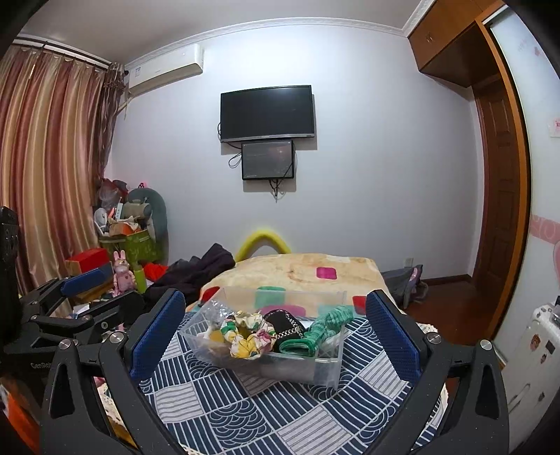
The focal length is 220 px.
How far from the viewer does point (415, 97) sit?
51.43 inches

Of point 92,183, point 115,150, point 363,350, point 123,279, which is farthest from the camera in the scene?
point 115,150

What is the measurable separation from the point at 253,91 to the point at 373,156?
1.08 metres

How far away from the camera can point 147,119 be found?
64.61 inches

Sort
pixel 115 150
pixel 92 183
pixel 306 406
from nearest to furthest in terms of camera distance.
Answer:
pixel 306 406
pixel 92 183
pixel 115 150

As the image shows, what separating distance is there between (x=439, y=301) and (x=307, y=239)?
1.33 metres

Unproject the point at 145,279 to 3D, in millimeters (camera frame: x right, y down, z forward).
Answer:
(-727, 267, 1051)

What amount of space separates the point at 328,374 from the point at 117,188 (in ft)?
7.14

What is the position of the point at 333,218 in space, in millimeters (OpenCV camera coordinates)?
(468, -107, 1656)

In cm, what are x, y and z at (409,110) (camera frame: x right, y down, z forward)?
(114.4, -103.4, 135.1)

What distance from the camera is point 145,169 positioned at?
175.2 cm

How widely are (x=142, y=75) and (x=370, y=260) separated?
2453mm

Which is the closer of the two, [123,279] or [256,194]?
[123,279]

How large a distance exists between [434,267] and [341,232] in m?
1.05

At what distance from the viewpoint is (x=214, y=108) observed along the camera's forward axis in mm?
1560

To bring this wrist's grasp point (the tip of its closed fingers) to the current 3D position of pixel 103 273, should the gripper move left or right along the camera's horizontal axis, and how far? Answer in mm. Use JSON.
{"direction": "left", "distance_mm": 194}

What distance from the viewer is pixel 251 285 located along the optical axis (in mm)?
745

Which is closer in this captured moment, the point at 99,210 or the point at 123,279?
the point at 123,279

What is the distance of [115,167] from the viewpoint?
5.860 feet

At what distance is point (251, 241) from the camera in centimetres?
174.8

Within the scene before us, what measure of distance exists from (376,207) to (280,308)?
4.812ft

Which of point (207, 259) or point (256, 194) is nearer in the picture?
point (207, 259)

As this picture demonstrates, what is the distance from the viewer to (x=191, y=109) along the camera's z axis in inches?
62.19

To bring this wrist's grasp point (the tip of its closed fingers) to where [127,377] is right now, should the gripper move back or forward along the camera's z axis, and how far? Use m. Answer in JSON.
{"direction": "back", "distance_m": 0.084}

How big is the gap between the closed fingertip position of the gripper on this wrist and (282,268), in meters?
0.77

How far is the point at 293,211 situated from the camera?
168.5 cm

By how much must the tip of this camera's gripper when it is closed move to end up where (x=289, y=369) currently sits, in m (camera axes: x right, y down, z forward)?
(0.020, 0.154, 0.128)
